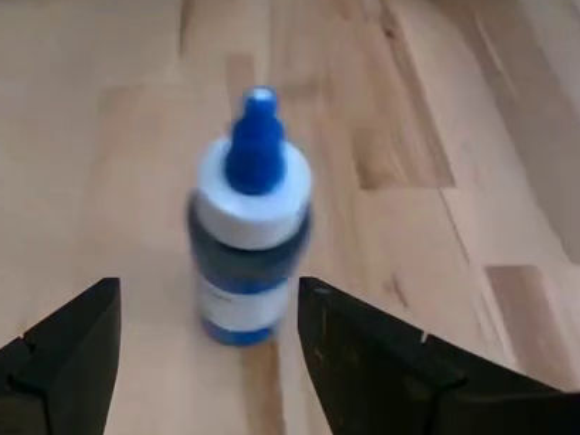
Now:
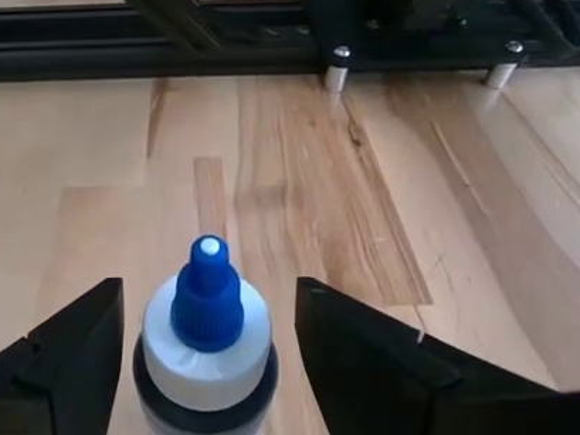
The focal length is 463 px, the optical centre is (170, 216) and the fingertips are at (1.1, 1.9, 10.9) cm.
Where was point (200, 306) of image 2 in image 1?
[251, 155]
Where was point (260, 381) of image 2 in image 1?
[295, 227]
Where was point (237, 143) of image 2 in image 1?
[268, 38]
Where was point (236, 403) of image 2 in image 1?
[274, 244]
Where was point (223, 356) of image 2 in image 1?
[266, 200]
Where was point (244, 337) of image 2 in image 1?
[284, 186]
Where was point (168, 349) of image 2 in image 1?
[219, 192]
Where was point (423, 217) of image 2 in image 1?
[453, 105]
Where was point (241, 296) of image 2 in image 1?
[286, 151]
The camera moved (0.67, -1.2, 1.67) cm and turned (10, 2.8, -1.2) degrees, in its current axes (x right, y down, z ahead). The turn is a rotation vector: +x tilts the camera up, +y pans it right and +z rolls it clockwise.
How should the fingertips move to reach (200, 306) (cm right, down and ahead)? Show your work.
Match in image 1: (251, 155)
Lens distortion: small
Without the rotation = (251, 155) rotated by (-10, -2.8, 1.2) degrees = (228, 238)
Parallax in y = 238 - 306 = -68 px
Pixels from centre = 238 - 216 = 22 px
Depth = (focal length * move down - pixels from centre * move ahead) / parallax = (463 * (-1.2) - 22 * 1.67) / (-68) = (-555.6 - 36.74) / (-68) = -592.34 / (-68) = 8.7 cm
Right of the camera = (x - centre x) * depth / focal length = (200 - 170) * 8.7 / 463 = 0.6 cm
Down from the camera = (y - centre y) * depth / focal length = (306 - 216) * 8.7 / 463 = 1.7 cm
From the fingertips = (right, down, depth) - fingertips = (0.6, 1.7, 8.7) - (1.1, 1.9, 10.9) = (-0.5, -0.2, -2.2) cm
If I closed now, would that point be between the fingertips? yes
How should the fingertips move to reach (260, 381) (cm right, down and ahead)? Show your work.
Match in image 1: (295, 227)
Lens distortion: small
Without the rotation = (295, 227) rotated by (-10, -2.8, 1.2) degrees = (272, 311)
Parallax in y = 311 - 381 = -70 px
Pixels from centre = 311 - 216 = 95 px
Depth = (focal length * move down - pixels from centre * move ahead) / parallax = (463 * (-1.2) - 95 * 1.67) / (-70) = (-555.6 - 158.65) / (-70) = -714.25 / (-70) = 10.2 cm
Right of the camera = (x - centre x) * depth / focal length = (260 - 170) * 10.2 / 463 = 2.0 cm
Down from the camera = (y - centre y) * depth / focal length = (381 - 216) * 10.2 / 463 = 3.6 cm
From the fingertips = (right, down, depth) - fingertips = (2.0, 3.6, 10.2) - (1.1, 1.9, 10.9) = (0.9, 1.7, -0.7) cm
If I closed now, would that point be between the fingertips? maybe
